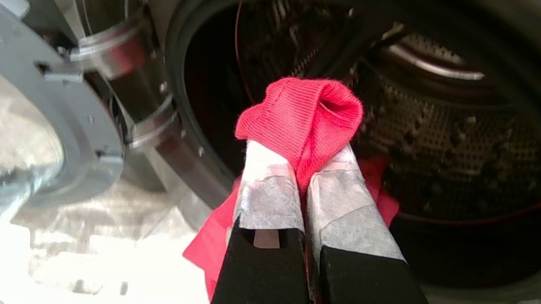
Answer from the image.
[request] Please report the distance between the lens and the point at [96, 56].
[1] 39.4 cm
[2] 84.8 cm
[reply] 1
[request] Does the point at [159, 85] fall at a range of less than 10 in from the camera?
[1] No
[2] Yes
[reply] 1
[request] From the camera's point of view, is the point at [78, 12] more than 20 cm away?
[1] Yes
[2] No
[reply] 1
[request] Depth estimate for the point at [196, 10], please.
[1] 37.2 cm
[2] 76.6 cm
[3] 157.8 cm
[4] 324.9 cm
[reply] 1
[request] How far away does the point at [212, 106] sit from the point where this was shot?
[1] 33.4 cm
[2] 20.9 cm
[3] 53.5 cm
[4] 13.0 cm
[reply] 3
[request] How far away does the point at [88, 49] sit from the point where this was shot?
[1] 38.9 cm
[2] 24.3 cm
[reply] 1
